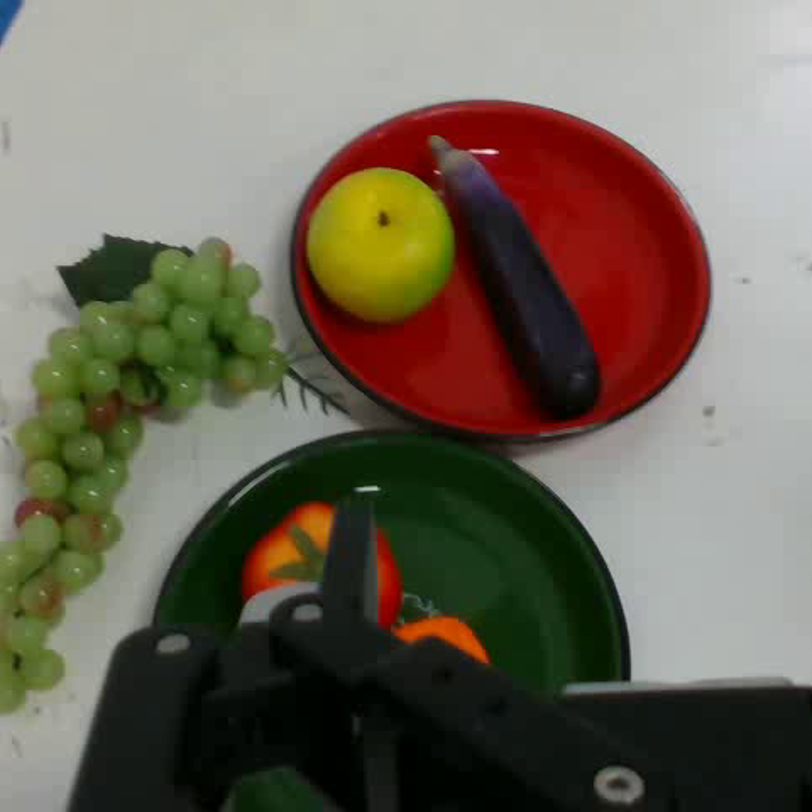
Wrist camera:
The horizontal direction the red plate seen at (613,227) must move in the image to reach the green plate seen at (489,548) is left.
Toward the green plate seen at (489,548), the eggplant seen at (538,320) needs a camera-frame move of 3 centimeters left, 12 centimeters down and 4 centimeters back.
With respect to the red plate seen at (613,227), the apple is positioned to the left in the frame.
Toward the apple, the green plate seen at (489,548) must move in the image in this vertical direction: up.
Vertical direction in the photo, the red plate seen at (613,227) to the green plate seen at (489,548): down.
